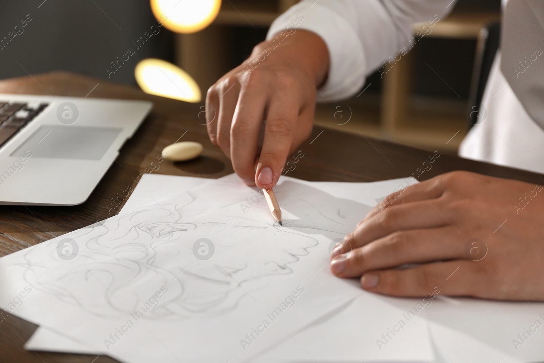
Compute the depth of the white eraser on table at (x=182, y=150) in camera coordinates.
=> Maybe 50.1cm.
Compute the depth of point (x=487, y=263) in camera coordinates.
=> Maybe 36.1cm.
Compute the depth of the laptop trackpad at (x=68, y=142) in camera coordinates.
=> Maybe 50.4cm.
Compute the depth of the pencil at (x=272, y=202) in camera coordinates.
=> Maybe 42.9cm.
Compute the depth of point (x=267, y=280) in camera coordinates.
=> Maybe 36.3cm.
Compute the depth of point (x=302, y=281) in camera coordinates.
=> Maybe 36.4cm.
